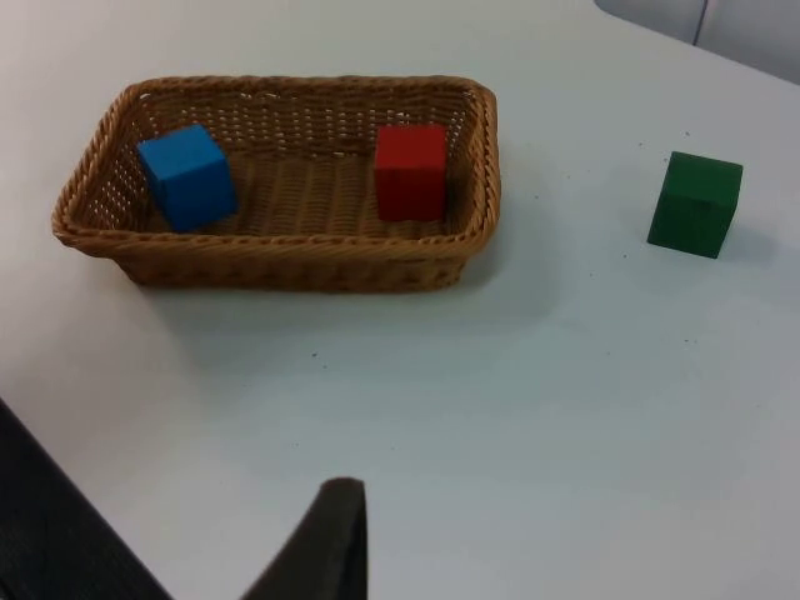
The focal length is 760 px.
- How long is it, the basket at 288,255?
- 0.30 m
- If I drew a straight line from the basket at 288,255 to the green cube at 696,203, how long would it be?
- 0.28 m
